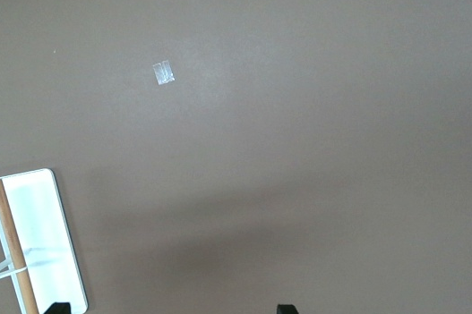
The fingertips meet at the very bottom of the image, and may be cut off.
I need the approach-axis distance from the fingertips to the small pale scrap.
A: 74 millimetres
B: 357 millimetres
C: 163 millimetres
B
To line the hand up with the small pale scrap, how far left or right, and how far up or down?
A: 39 millimetres left, 190 millimetres down
B: 39 millimetres right, 190 millimetres down
C: 39 millimetres left, 190 millimetres up
D: 39 millimetres right, 190 millimetres up
C
